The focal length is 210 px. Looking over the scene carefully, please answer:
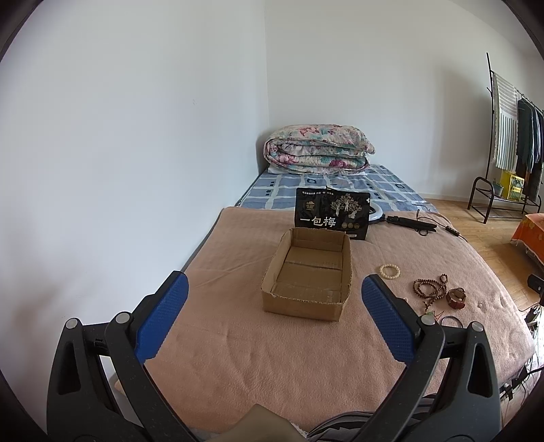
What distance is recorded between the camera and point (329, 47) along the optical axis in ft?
4.318

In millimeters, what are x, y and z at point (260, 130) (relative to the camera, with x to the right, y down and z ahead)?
(-84, -596, 1402)

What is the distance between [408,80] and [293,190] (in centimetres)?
157.1

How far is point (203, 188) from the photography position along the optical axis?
0.655 m

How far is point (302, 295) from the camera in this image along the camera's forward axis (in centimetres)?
42.9

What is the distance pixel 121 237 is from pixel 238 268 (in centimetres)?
30.2

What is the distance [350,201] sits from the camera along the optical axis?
2.002 ft

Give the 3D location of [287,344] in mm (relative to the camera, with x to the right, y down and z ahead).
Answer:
(26, 237, 330)

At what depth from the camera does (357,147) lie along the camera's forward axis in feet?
4.006

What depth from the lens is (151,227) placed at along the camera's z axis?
0.416 meters

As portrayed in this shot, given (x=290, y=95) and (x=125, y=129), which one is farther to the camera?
(x=290, y=95)

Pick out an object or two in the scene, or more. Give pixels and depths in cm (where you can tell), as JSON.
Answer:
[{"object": "empty cardboard box", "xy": [308, 279], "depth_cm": 47.9}, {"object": "white bead bracelet", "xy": [390, 271]}, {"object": "brown bead necklace", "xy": [429, 289]}]

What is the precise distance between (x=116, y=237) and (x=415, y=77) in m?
2.272

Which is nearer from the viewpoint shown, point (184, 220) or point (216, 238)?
point (184, 220)

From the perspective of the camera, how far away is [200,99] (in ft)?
1.850

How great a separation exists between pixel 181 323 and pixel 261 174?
1.183m

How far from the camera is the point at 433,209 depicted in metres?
0.826

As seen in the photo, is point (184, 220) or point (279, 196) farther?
point (279, 196)
